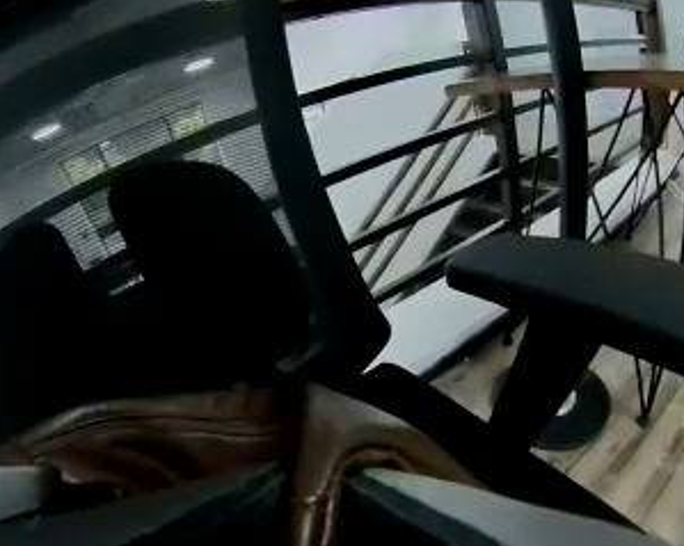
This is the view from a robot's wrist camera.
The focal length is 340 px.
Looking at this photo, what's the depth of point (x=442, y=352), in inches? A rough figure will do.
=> 36 inches
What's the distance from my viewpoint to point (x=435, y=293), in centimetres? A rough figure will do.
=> 107 centimetres
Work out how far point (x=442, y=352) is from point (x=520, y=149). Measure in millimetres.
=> 683 millimetres
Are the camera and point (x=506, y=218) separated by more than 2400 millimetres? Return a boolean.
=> false
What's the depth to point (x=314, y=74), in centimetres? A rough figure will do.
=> 71 centimetres
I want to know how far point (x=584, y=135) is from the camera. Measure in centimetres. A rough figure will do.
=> 47 centimetres
